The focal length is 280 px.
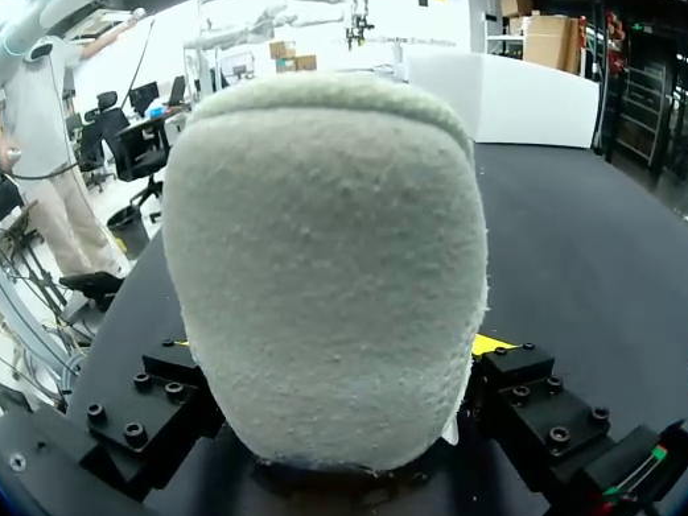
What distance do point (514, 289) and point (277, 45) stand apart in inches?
171.33

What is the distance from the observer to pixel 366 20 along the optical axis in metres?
1.184

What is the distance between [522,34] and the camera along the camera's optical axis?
2436mm

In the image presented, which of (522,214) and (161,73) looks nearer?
(522,214)

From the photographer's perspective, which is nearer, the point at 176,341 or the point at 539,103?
the point at 176,341

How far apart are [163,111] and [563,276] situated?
2083 mm

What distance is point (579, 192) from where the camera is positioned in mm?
240

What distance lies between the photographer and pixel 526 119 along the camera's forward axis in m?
0.336

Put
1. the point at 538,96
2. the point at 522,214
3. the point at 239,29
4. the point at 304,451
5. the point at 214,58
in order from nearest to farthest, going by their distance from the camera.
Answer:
the point at 304,451 → the point at 522,214 → the point at 538,96 → the point at 239,29 → the point at 214,58

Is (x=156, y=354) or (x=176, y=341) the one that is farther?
(x=176, y=341)

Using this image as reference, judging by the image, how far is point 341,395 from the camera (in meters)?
0.050

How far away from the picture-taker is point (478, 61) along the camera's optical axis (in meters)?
0.286

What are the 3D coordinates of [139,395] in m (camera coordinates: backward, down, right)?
(-0.054, 0.039, -0.055)

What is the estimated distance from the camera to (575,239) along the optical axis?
0.581ft

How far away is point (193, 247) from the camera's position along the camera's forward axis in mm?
45

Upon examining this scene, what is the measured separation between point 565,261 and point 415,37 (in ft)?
14.775

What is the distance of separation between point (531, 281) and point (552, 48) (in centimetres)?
351.4

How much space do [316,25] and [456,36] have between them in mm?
2861

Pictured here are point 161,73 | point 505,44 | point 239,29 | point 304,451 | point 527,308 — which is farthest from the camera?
point 505,44

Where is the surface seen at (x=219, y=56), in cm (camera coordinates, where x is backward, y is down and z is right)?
(-149.3, -144.3, -92.8)

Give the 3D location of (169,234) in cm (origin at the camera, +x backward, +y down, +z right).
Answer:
(-4.6, -0.4, -3.3)

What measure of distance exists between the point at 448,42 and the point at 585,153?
4320 millimetres

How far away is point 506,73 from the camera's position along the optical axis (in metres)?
0.287
